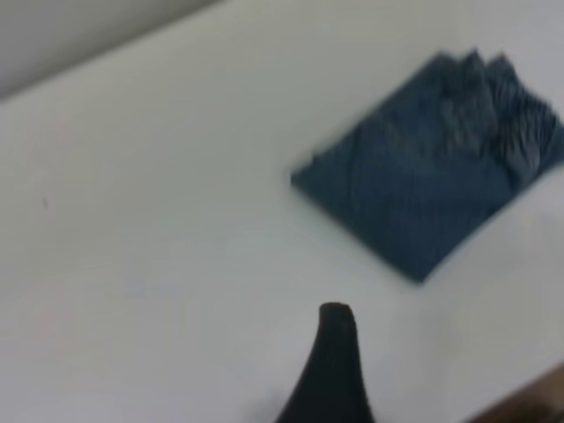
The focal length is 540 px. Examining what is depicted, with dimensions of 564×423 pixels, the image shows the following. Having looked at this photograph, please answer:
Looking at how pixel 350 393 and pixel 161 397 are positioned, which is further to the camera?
pixel 161 397

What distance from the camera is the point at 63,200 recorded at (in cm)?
58.5

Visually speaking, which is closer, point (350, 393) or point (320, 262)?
point (350, 393)

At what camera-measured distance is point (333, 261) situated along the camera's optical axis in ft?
1.847

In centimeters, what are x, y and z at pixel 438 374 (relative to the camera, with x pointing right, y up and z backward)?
(14.3, -14.8, -51.6)

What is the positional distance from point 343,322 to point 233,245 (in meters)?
0.460

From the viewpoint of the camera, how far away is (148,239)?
0.574 m

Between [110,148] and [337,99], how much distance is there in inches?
10.39

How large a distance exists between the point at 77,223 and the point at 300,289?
249 mm

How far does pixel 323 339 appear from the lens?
4.27 inches

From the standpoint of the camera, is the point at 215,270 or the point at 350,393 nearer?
the point at 350,393

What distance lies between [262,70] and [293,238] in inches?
8.50

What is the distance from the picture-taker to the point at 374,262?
557 millimetres

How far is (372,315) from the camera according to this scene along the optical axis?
53.7cm

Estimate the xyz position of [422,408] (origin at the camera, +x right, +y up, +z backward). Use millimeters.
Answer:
(125, -177, -505)

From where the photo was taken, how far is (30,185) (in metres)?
0.591

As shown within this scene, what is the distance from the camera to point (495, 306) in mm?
533

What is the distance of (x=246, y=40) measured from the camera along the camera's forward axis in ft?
2.199

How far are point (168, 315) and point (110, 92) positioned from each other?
0.910 ft

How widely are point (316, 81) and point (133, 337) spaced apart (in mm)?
352

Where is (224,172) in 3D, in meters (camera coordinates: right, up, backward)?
(-0.071, 0.051, -0.599)
